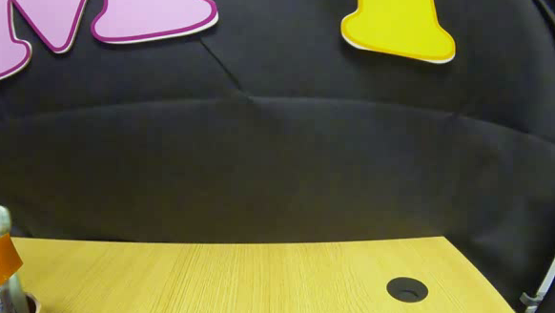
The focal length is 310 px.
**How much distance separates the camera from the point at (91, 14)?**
28.9 centimetres from the camera.

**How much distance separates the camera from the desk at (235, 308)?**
27.9 centimetres from the camera.

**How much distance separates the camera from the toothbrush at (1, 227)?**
14.3 centimetres from the camera.

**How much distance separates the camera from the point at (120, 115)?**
34.0 centimetres from the camera.

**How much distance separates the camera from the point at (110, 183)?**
37.4 centimetres from the camera.

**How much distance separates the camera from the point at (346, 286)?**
32.0 centimetres from the camera.

